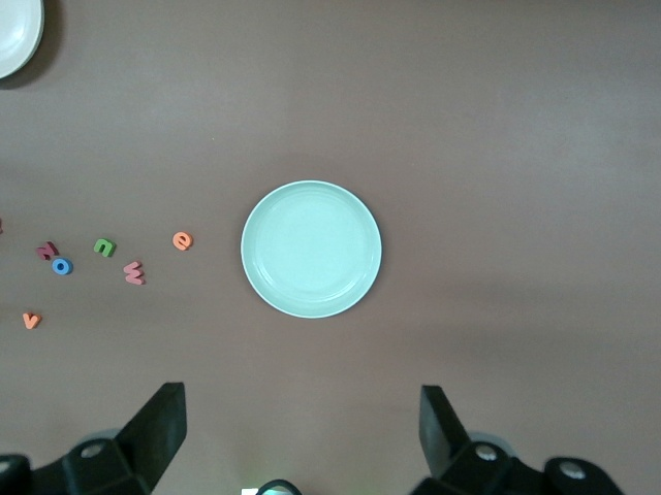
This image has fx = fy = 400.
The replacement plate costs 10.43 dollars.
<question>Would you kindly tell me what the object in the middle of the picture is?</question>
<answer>A light turquoise plate</answer>
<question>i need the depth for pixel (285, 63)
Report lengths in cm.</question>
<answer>around 54.2 cm</answer>
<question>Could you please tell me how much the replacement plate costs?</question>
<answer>The replacement plate costs 10.43 dollars.</answer>
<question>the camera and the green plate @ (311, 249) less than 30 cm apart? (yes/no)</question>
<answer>no</answer>
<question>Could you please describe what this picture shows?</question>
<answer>A plain greyish-brown surface holds a turquoise plate, some small colourful letters on the left and part of a white dish in the top left corner, with black gripper parts along the bottom edge.</answer>
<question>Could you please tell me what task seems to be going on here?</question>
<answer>The robot may be about to move small letters or a plate on the table, though no action is clearly under way.</answer>
